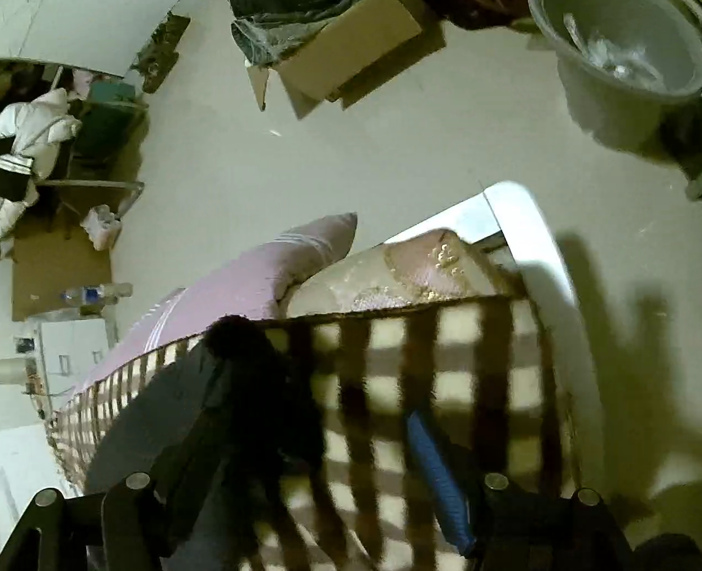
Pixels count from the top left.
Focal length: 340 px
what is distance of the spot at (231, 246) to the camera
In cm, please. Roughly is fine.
94 centimetres.

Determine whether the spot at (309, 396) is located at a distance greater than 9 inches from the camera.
No.

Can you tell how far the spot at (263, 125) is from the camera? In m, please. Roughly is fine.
0.89 metres.

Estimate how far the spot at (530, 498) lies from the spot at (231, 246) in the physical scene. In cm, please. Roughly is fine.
97 centimetres.

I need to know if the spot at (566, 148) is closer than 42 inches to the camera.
Yes.

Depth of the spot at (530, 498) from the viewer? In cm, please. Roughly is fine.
6 centimetres.

